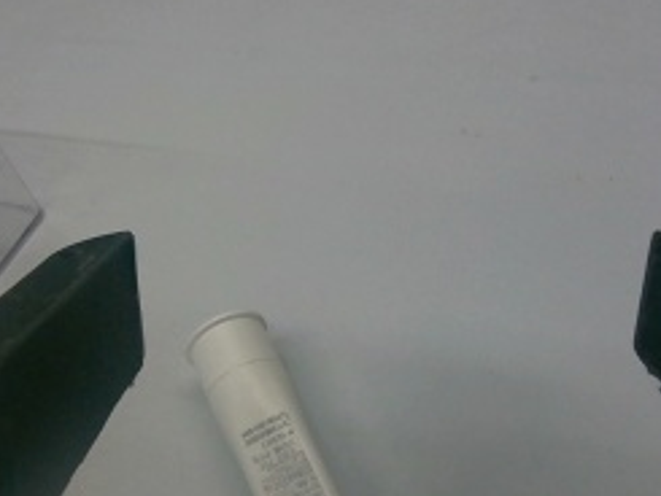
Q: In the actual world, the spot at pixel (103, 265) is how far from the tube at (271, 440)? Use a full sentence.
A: The distance from the spot at pixel (103, 265) to the tube at (271, 440) is 0.089 m.
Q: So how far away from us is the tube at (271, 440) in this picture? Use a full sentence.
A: Along the camera's viewing axis, the tube at (271, 440) is 0.155 m out.
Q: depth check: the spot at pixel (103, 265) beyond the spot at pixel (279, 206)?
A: No.
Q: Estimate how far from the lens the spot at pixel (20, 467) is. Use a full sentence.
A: The distance from the camera to the spot at pixel (20, 467) is 0.065 m.
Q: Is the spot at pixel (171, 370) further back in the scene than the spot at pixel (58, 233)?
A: No.
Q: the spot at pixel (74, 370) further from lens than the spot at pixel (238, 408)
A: No.
